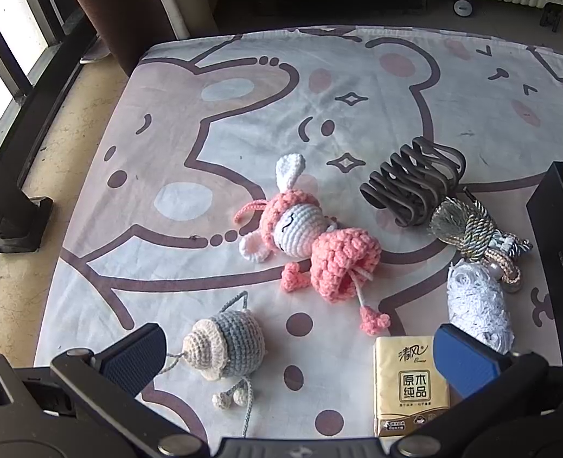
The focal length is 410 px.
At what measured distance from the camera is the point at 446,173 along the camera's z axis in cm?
35.3

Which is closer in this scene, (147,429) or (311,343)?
(147,429)

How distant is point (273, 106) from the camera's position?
1.498 ft

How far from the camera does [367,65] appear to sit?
0.477 metres

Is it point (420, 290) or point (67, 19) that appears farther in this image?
point (67, 19)

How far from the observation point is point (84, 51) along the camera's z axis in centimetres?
57.3

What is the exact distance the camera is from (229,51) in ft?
1.687

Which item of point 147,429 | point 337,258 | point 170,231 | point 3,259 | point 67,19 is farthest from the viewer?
point 67,19

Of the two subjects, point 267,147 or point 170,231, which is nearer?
point 170,231

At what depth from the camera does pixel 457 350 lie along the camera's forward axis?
11.2 centimetres

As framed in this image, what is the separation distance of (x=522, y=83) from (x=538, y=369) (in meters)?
0.509

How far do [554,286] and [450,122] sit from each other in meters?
0.216

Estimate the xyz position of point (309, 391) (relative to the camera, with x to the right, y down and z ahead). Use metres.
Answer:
(0.020, 0.124, 0.291)

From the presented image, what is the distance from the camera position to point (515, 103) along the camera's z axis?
1.408 ft

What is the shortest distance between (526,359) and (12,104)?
604 mm

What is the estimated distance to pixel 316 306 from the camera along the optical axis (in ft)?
1.067

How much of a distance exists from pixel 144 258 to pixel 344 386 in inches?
8.52

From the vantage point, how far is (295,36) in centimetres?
51.8

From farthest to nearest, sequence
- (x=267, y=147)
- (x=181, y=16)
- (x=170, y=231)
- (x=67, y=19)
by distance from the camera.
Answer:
(x=67, y=19) → (x=181, y=16) → (x=267, y=147) → (x=170, y=231)

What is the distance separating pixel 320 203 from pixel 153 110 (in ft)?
0.845

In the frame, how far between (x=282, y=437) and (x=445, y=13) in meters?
0.977

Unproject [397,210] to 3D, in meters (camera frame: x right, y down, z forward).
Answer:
(0.093, -0.015, 0.317)

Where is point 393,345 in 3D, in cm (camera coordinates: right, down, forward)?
(8.0, 8.4, 27.6)
